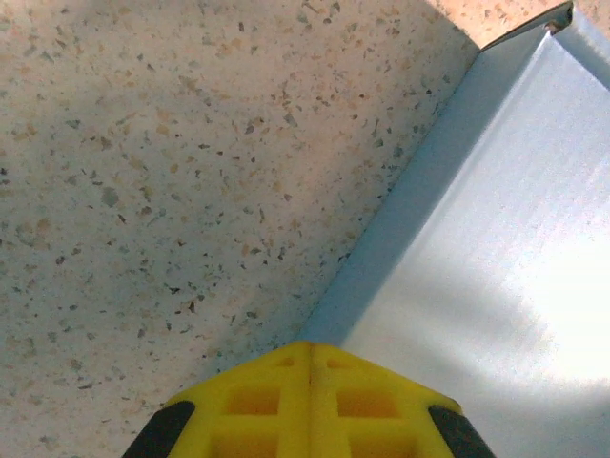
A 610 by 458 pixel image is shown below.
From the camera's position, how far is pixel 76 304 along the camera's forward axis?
10.5 centimetres

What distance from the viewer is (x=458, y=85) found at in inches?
4.59

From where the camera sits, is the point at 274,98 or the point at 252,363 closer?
the point at 252,363

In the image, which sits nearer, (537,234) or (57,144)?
(57,144)

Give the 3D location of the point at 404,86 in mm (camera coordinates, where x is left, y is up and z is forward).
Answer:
(-30, 43, 113)

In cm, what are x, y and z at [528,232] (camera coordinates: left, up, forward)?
(-7.1, -0.1, 11.8)

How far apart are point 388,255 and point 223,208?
0.049 m

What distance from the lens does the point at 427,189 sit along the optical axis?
103 mm

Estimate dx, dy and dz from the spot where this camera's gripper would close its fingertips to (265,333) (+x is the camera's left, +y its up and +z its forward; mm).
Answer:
(14, 0, 28)

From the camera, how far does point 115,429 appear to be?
117mm

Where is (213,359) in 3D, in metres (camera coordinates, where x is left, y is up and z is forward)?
(0.029, -0.042, 0.119)

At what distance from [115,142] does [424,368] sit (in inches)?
4.58

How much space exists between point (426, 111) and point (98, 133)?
0.312 ft

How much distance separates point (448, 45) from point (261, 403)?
0.112 metres

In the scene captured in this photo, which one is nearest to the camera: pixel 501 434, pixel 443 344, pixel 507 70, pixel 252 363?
pixel 252 363

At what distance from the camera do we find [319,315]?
11.9 cm

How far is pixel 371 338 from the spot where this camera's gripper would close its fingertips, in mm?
26

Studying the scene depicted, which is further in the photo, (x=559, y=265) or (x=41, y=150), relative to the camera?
(x=559, y=265)

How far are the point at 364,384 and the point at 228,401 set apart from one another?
0.083ft

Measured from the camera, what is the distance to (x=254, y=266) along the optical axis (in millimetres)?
115

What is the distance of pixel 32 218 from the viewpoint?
0.098m

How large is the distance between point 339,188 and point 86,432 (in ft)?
0.360

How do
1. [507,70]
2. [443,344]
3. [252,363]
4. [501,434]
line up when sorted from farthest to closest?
[501,434] → [443,344] → [507,70] → [252,363]

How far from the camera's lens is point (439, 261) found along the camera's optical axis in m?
0.112

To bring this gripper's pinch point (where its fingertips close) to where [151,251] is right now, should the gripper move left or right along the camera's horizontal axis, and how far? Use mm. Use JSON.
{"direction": "left", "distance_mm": 46}

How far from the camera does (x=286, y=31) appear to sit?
102 mm

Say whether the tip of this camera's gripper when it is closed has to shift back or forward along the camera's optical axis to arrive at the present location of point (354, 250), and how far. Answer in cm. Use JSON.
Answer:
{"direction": "forward", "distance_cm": 2.7}
